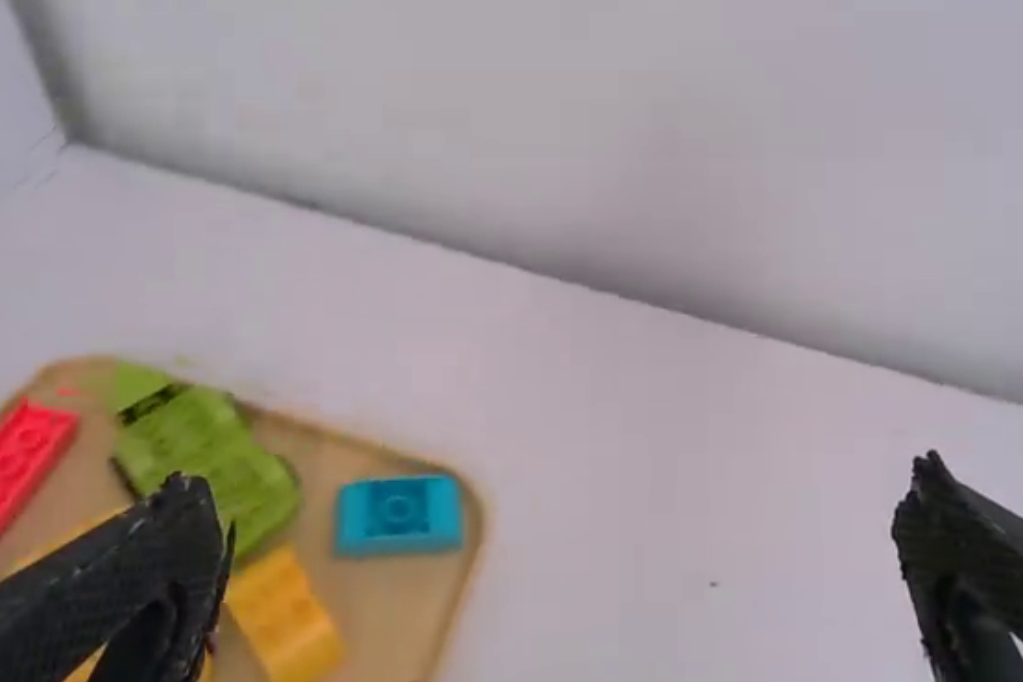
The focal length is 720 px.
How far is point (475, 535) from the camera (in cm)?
37.1
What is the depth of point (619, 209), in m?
0.482
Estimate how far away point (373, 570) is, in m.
0.353
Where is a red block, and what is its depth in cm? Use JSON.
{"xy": [12, 466], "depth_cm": 36.1}
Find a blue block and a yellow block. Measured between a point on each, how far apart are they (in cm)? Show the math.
Blue block: pixel (397, 512), depth ~ 35.5 cm
Yellow block: pixel (285, 618), depth ~ 31.3 cm
Offset in the image plane ~ 5.2 cm
Depth offset = 35.5 - 31.3 = 4.2 cm
Distance = sqrt(offset in the image plane**2 + depth offset**2) = sqrt(5.2**2 + 4.2**2) = 6.7 cm
